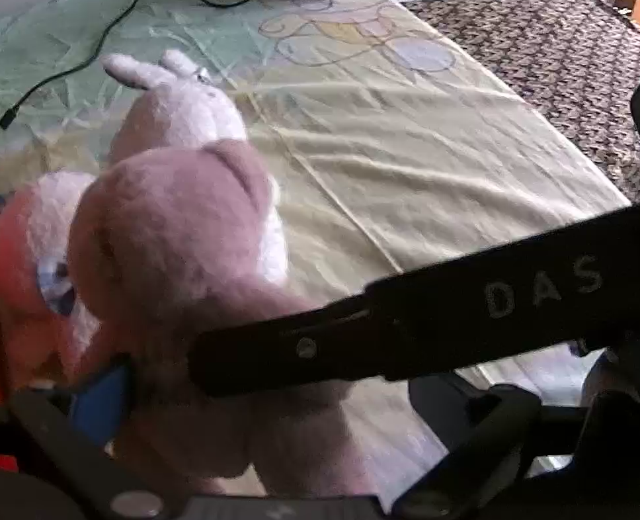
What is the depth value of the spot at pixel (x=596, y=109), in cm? roughly 60.2 cm
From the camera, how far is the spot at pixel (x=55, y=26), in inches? roughly 16.7 in
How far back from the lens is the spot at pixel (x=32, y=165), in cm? roughly 29.7 cm
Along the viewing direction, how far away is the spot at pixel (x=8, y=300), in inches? roughly 7.5 in
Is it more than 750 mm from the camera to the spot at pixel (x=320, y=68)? no
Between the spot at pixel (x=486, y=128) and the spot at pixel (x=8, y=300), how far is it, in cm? roughly 32.7 cm
